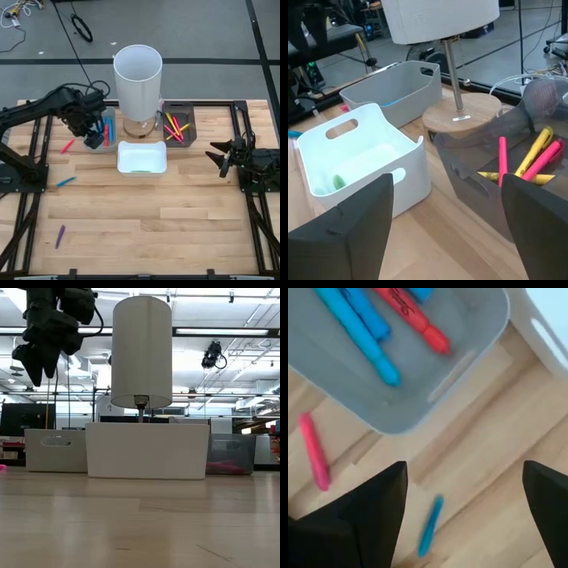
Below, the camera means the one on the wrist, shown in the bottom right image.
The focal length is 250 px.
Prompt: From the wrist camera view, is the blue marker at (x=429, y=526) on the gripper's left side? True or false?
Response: True.

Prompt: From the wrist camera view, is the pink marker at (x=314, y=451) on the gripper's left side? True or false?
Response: True.

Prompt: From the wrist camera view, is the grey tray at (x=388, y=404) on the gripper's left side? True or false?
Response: True.

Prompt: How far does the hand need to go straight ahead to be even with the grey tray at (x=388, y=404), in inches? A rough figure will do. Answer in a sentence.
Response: Depth-wise, along the approach, the grey tray at (x=388, y=404) lies in front of the fingers by 6in.

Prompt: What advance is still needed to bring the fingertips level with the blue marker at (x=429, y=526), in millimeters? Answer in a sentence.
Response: The approach-axis offset between the TCP and the blue marker at (x=429, y=526) is 161mm.

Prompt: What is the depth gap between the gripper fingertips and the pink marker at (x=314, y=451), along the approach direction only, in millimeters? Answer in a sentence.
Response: The pink marker at (x=314, y=451) lies ahead of the gripper tips, along the gripper axis, by 148mm.

